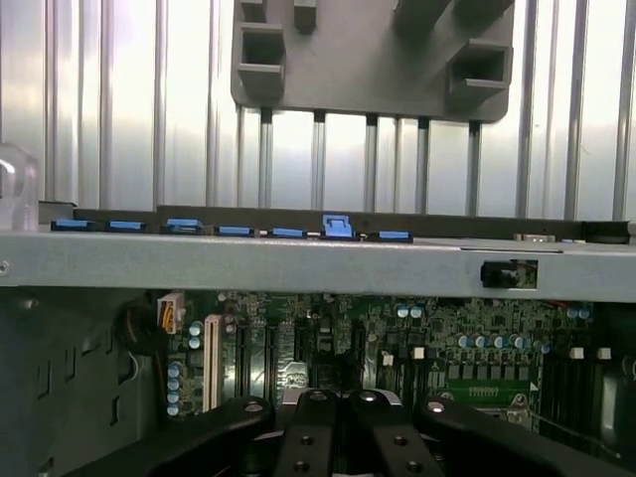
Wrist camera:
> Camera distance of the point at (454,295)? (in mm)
131 mm
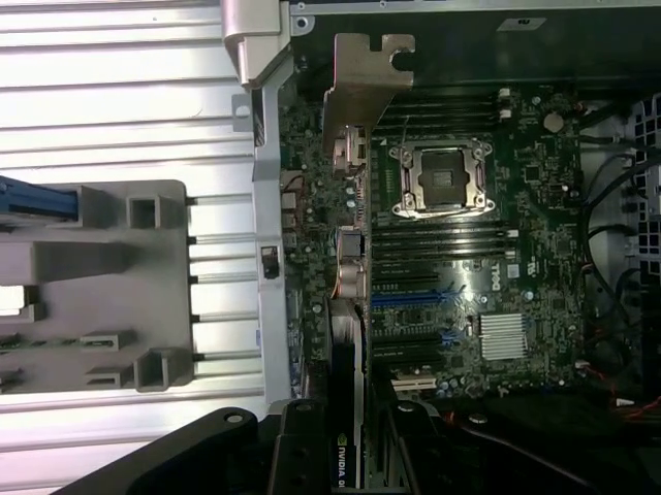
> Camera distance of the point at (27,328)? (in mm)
402 mm
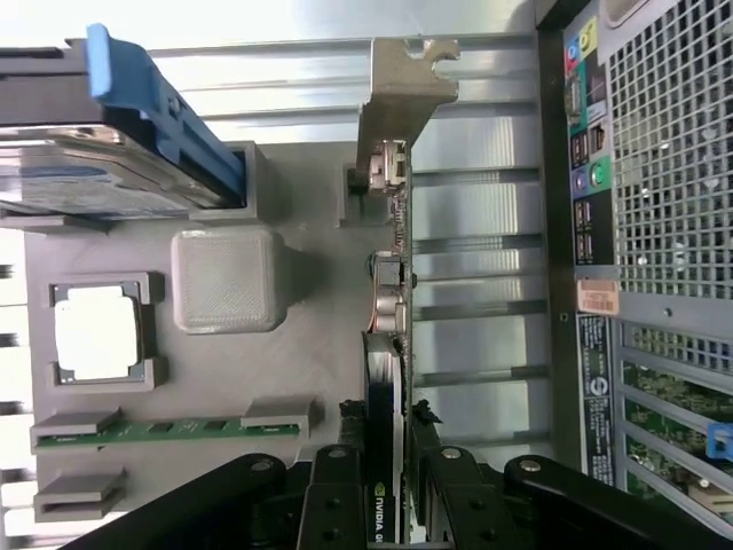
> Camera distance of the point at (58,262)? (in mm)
255 mm
